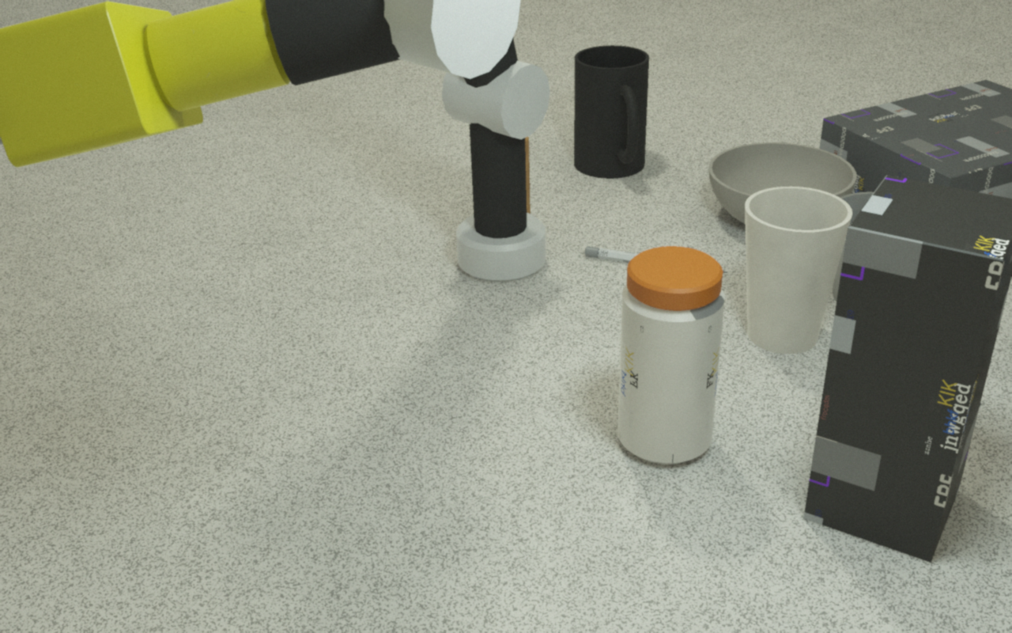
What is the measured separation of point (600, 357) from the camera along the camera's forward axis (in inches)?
31.82

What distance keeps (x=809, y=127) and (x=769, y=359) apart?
1.547ft

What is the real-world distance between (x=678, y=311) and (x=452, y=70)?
0.227 meters

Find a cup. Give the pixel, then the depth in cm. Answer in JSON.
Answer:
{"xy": [791, 264], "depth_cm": 75.7}

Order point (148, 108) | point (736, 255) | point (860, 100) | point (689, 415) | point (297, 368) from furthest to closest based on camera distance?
point (860, 100), point (736, 255), point (297, 368), point (689, 415), point (148, 108)

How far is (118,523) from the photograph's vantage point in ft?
2.186

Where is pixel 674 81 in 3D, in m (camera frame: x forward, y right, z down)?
(1.323, 0.206, -0.289)

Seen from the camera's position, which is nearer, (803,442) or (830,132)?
(803,442)

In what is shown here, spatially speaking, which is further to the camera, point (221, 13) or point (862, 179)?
point (862, 179)

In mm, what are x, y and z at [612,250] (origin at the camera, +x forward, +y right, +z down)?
(935, 92, -57)

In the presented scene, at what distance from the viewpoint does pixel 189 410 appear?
2.512 ft

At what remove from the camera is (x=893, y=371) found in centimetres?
57.3

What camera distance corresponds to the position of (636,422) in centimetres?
68.6

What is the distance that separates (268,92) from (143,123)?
901mm

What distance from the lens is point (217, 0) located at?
1704 mm

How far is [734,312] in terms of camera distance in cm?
85.8

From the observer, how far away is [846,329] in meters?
0.576

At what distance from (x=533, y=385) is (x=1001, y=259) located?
0.350 m
